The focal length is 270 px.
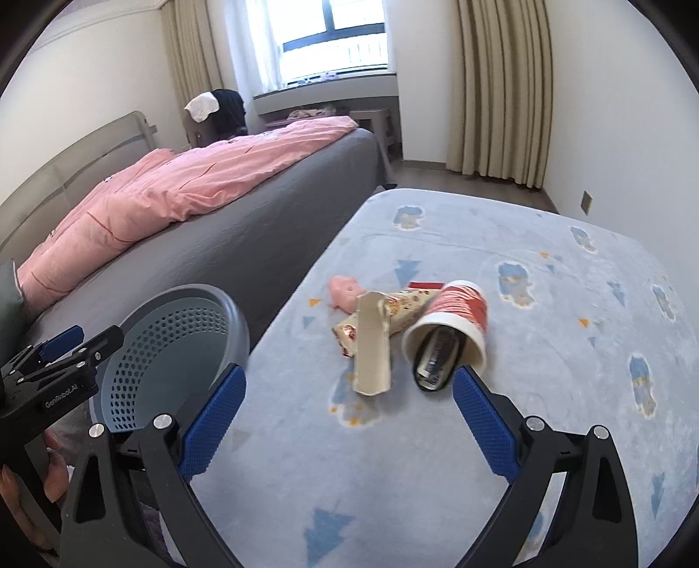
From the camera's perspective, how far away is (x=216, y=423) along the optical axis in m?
0.077

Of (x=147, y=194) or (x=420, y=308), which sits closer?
(x=420, y=308)

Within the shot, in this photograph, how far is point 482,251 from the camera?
0.352m

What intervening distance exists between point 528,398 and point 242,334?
0.976ft

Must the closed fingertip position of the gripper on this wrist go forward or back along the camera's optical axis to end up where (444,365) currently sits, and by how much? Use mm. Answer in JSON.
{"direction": "forward", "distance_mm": 84}

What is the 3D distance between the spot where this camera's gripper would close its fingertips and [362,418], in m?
0.107

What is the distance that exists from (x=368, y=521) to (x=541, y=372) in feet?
0.681

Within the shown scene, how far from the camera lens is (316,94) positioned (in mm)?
1834

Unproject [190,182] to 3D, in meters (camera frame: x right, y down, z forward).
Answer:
(-0.379, -0.261, 0.517)

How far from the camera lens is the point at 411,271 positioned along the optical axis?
338mm

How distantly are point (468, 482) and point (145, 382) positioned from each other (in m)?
0.472

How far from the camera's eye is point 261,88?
6.418 feet

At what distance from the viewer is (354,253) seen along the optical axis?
0.378 m

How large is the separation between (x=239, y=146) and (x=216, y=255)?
0.489 m

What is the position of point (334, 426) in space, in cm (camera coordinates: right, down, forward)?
(-1.3, 11.3, 20.7)

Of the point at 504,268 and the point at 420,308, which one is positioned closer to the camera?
the point at 420,308

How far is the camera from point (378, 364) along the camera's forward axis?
7.91 inches

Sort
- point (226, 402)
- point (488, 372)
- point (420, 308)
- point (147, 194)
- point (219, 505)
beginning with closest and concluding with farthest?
1. point (226, 402)
2. point (219, 505)
3. point (488, 372)
4. point (420, 308)
5. point (147, 194)

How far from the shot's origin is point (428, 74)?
1303 mm

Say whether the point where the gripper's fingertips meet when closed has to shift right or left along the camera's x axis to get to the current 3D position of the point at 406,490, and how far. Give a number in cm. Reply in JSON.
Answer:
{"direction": "right", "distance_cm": 4.1}

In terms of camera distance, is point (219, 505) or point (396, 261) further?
point (396, 261)

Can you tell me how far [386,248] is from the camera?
37.9 cm

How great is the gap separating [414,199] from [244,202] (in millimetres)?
363

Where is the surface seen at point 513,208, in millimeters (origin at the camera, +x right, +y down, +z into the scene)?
(319, -164, 435)

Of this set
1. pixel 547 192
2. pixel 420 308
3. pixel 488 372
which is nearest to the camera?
pixel 488 372

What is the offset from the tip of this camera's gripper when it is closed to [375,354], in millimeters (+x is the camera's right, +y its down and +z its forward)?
(19, 11, 76)

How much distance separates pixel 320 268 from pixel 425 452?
26.3 cm
